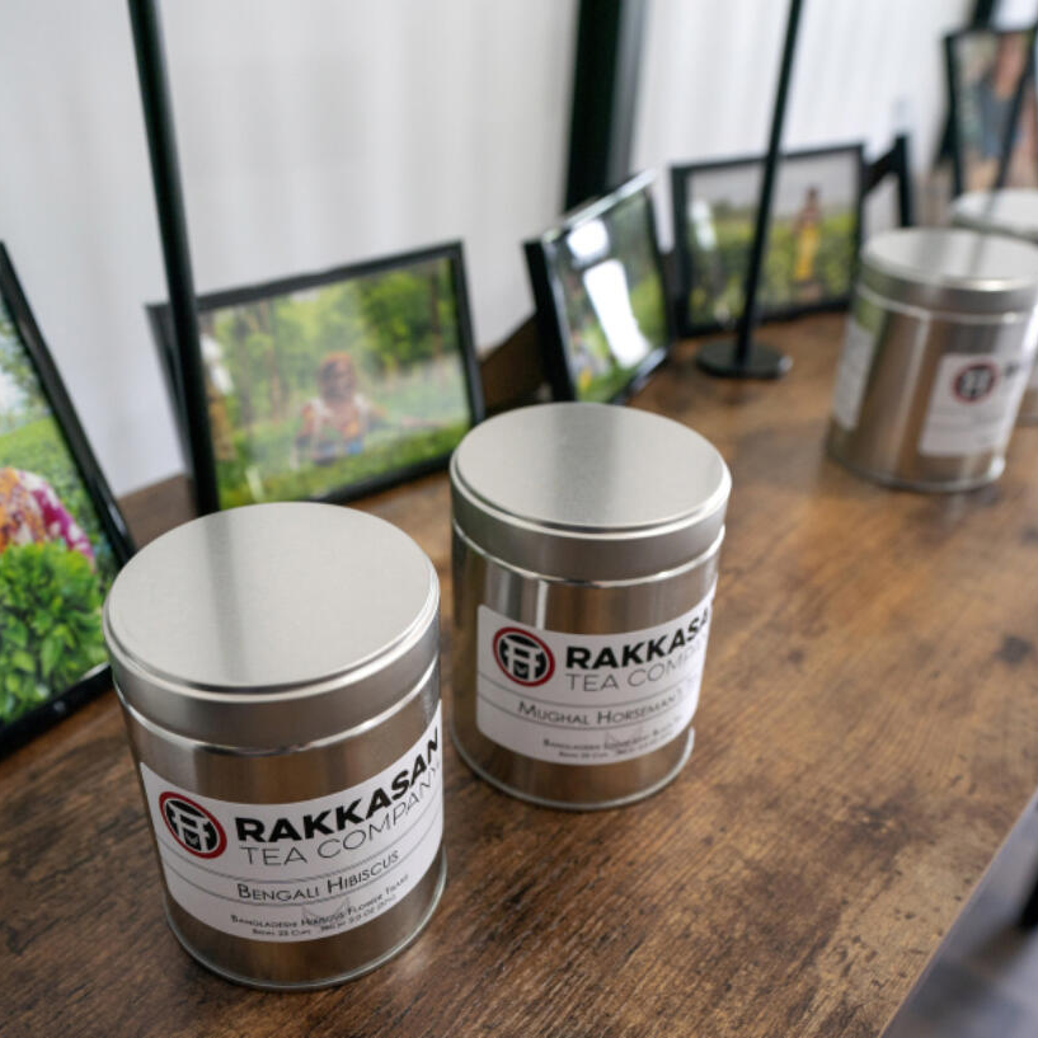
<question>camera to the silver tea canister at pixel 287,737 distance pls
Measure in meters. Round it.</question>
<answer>The silver tea canister at pixel 287,737 sits about 0.32 meters away.</answer>
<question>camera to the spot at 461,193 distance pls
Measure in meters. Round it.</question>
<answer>The spot at 461,193 sits about 0.72 meters away.</answer>
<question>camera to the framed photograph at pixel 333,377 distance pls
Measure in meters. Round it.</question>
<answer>The framed photograph at pixel 333,377 sits about 0.55 meters away.</answer>
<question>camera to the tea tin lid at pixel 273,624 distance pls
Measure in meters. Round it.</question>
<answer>The tea tin lid at pixel 273,624 sits about 0.33 meters away.</answer>
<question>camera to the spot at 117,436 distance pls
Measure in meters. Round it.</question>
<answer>The spot at 117,436 sits about 0.60 meters away.</answer>
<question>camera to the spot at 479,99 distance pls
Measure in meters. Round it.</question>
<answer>The spot at 479,99 sits about 0.69 meters away.</answer>
